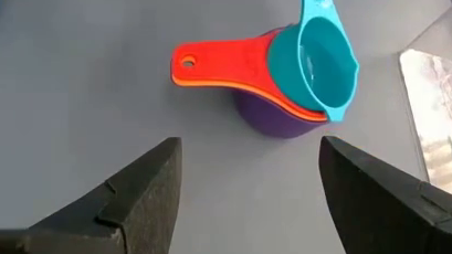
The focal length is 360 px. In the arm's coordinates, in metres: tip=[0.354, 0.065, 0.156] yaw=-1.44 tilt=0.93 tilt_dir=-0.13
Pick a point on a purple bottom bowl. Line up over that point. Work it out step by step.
Purple bottom bowl: at (267, 118)
Going straight down, the gripper lands at: (164, 241)
Error right in the picture ≈ 0.070 m
Error up in the picture ≈ 0.093 m
Picture right, in the arm's axes = (cos(yaw), sin(yaw)) = (cos(-1.44), sin(-1.44)) = (0.130, -0.991)
Picture up, in the arm's axes = (-sin(yaw), cos(yaw)) = (0.991, 0.130)
Move = error right × picture right + error up × picture up = 0.070 × (0.130, -0.991) + 0.093 × (0.991, 0.130) = (0.101, -0.057) m
Goal = tip + move = (0.354, 0.065) + (0.101, -0.057) = (0.455, 0.008) m
Distance to move = √(0.101² + (-0.057)²) = 0.116 m
Already lined up (within 0.02 m)? 0.116 ≥ 0.02, so no
